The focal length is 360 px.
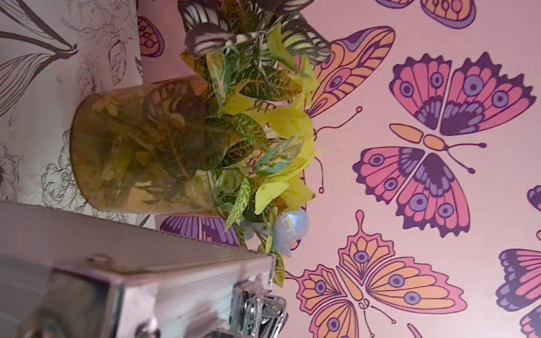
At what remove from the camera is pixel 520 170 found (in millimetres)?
534

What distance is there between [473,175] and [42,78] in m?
0.55

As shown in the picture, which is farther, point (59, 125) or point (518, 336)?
point (518, 336)

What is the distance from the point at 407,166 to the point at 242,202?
30.9 cm

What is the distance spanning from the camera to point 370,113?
54.5cm

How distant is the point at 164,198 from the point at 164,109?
0.290 feet

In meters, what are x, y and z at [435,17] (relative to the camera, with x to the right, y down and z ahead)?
(0.211, -0.185, 0.529)

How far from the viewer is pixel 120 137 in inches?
14.51

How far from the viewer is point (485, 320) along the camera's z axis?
55.5cm

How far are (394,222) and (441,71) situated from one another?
202 millimetres

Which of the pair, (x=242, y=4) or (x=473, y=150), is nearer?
(x=242, y=4)

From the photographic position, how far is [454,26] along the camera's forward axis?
1.730 ft

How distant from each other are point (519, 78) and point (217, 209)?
42.5 cm

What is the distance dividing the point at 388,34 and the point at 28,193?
485 mm

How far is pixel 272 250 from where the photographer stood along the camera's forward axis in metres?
0.40

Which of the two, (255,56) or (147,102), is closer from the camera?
(255,56)

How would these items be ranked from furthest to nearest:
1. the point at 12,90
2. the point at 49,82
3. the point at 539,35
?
the point at 539,35 → the point at 49,82 → the point at 12,90

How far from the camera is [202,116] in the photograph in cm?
34.2

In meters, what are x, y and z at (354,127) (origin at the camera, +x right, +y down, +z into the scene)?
(0.115, -0.055, 0.549)

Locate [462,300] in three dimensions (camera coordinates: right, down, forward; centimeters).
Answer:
(26.8, 17.7, 55.5)

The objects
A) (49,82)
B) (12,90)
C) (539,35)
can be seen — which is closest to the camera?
(12,90)

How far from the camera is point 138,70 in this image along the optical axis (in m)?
0.53

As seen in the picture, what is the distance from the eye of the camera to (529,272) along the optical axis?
545mm
